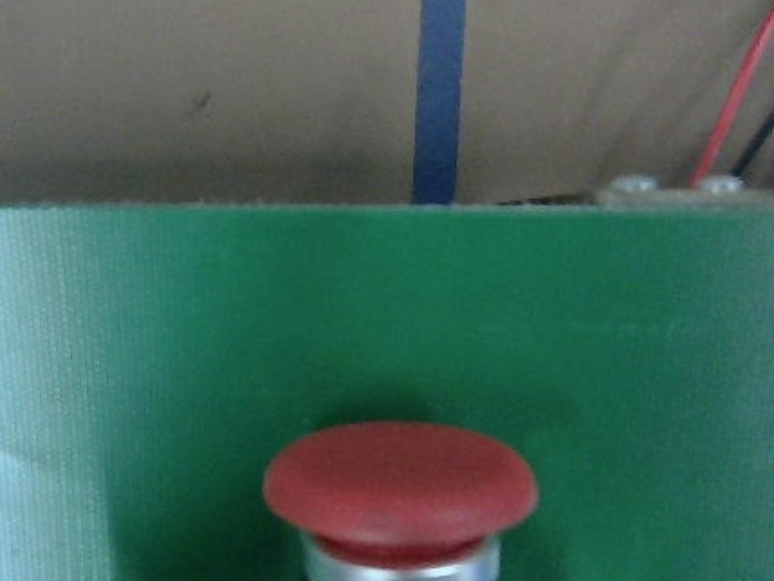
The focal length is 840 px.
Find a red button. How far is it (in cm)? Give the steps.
Location: (390, 493)
Edges: (264, 494), (536, 494)
Apparent span = 536 - 264 = 272 px
Actual span ≈ 4.2 cm
Depth = focal length × actual span / apparent span = 840 × 4.2 / 272 = 13.0 cm
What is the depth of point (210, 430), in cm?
14.7
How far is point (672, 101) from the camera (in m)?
0.199
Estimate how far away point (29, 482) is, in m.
0.149
